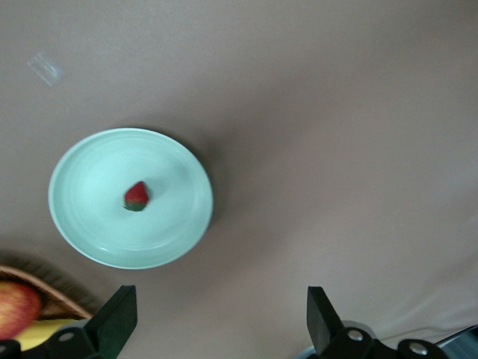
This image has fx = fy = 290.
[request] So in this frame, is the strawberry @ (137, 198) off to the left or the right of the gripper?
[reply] left
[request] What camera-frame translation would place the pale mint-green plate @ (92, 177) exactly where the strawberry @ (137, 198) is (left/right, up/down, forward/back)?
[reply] right by 6.0 centimetres; down by 2.7 centimetres; back by 0.5 centimetres
